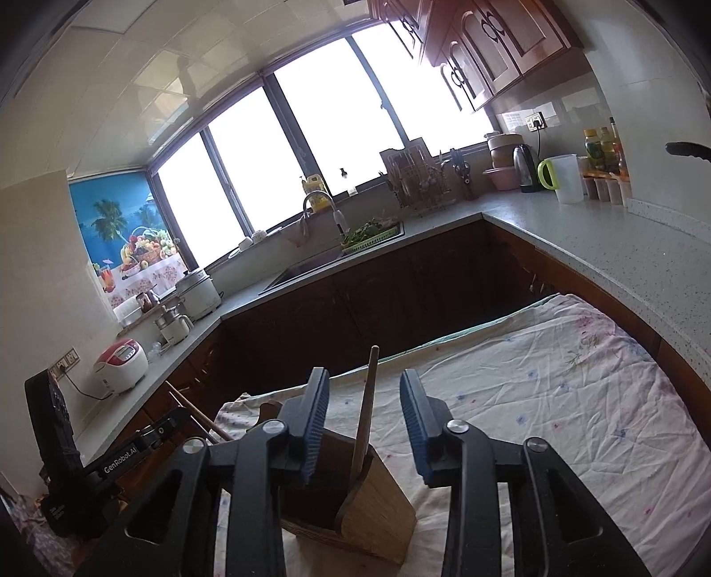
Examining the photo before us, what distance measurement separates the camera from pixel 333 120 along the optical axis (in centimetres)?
156.5

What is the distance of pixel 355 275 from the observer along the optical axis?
47.76 inches

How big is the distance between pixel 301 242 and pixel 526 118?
1597 millimetres

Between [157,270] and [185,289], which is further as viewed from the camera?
[157,270]

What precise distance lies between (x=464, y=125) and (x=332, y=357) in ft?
5.56

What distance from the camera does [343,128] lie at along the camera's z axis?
1581 millimetres

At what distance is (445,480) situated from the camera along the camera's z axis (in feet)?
0.21

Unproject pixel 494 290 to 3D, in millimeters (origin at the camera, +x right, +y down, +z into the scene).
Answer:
(612, -62, 1150)

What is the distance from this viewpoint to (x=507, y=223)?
76.5cm

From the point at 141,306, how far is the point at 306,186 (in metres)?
1.37

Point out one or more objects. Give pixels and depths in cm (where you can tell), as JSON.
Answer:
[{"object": "rice cooker", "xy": [122, 364]}, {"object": "wooden spatula", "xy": [367, 409], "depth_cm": 14.7}]

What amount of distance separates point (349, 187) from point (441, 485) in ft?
5.99

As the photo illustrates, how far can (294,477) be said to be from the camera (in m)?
0.07

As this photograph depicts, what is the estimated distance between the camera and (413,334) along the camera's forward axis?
1.31m

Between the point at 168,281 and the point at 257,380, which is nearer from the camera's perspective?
the point at 257,380

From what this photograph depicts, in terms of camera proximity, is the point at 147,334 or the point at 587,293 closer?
the point at 587,293

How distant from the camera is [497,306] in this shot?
3.876 feet

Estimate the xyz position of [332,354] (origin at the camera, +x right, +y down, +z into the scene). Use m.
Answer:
(-0.151, 0.261, 1.411)
